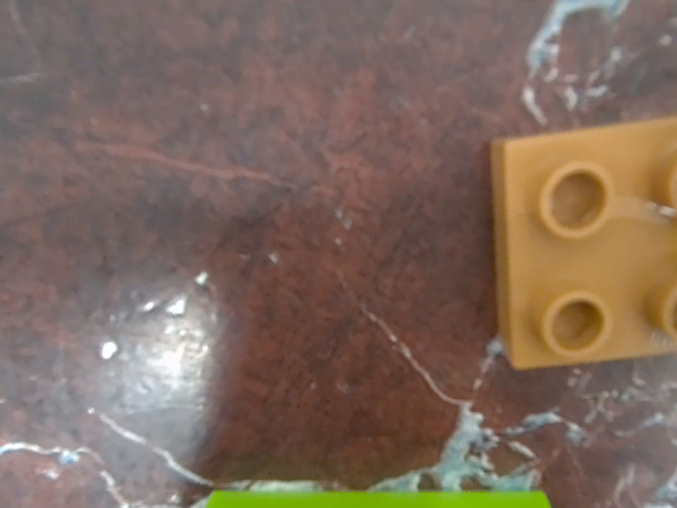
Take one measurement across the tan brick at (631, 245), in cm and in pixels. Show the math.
Real size ≈ 3.1 cm
Edge pixels: (618, 124), (644, 355)
Size in the image = sqrt((644 - 618)^2 + (355 - 124)^2) = 232 px
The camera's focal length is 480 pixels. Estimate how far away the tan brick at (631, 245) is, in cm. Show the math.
Distance = focal length * real size / size in the image = 480 * 3.1 / 232 = 6.4 cm
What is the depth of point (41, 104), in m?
0.07
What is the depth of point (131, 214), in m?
0.08
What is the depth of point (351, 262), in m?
0.08
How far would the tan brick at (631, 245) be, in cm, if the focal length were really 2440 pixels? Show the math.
Distance = focal length * real size / size in the image = 2440 * 3.1 / 232 = 32.6 cm
